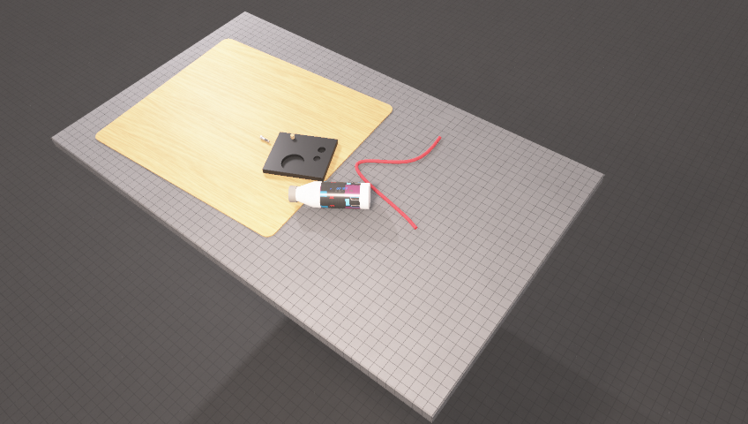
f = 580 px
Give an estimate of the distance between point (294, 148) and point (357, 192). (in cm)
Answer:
Around 20 centimetres
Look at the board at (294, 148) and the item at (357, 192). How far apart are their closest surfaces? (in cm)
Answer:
Around 3 centimetres
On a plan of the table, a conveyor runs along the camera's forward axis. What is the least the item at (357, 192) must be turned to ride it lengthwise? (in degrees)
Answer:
Around 82°
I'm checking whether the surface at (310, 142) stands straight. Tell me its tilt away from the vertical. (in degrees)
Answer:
Around 90°
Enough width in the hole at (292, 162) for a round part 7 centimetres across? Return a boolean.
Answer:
False
